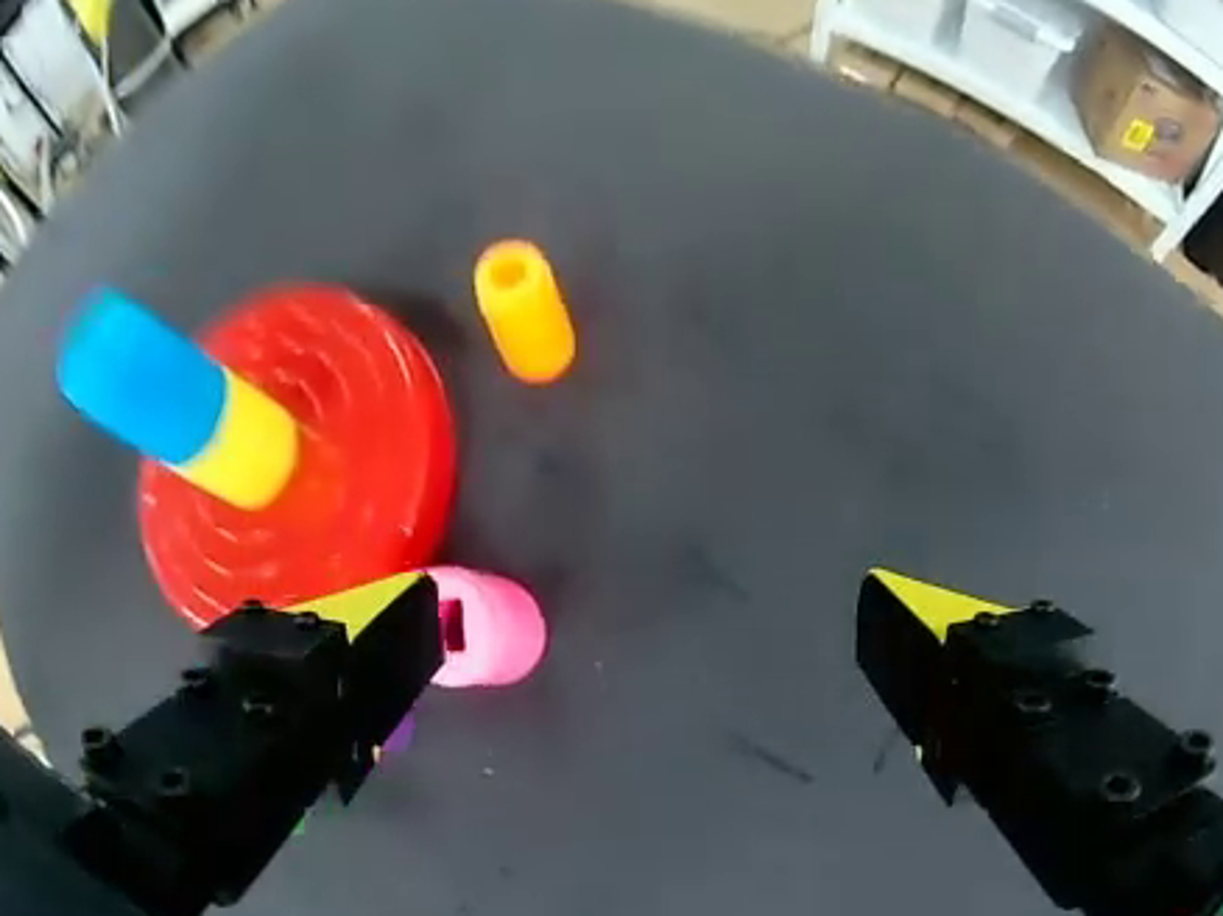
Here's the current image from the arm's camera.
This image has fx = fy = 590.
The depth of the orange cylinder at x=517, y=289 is 8 inches.
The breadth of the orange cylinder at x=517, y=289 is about 1 inch.
